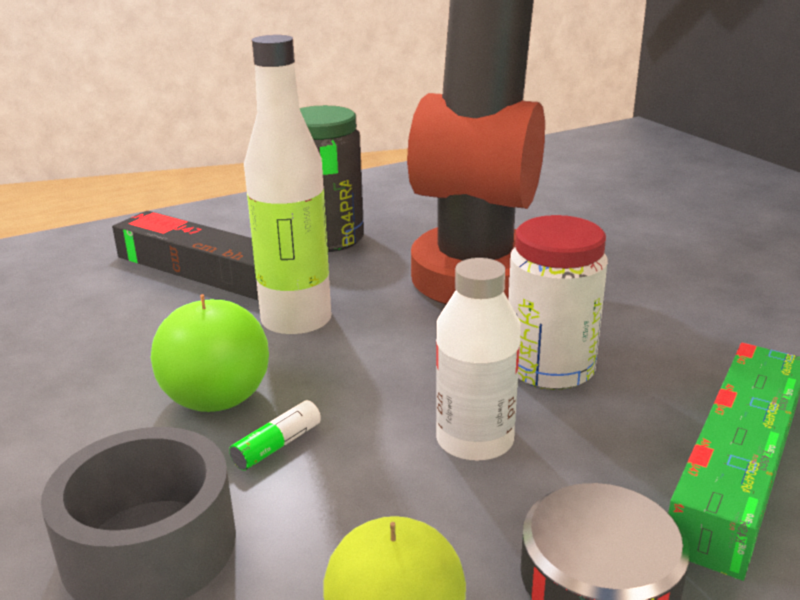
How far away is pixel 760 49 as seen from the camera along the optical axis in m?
1.019

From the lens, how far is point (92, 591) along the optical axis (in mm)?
438

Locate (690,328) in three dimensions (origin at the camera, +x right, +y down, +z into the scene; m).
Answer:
(0.238, 0.023, 0.692)

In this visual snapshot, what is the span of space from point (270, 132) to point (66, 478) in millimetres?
288

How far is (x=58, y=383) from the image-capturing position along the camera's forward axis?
63.6cm

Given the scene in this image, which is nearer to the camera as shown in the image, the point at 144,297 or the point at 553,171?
the point at 144,297

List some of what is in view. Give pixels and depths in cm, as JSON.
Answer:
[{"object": "bottle", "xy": [285, 198], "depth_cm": 63.9}, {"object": "box", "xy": [737, 460], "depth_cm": 48.4}]

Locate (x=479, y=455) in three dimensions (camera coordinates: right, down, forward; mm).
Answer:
(52, 101, 546)

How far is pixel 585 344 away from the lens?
59.8 centimetres

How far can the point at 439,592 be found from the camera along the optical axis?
386 mm

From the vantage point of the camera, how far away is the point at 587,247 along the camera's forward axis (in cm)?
56.4

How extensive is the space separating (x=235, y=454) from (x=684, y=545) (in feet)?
0.901

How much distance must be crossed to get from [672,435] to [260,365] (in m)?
0.284

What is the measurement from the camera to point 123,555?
1.388 feet

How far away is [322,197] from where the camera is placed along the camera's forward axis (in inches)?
26.15

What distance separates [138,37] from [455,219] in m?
2.870

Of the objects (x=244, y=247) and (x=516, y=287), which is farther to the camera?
(x=244, y=247)

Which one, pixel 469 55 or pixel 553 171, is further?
pixel 553 171
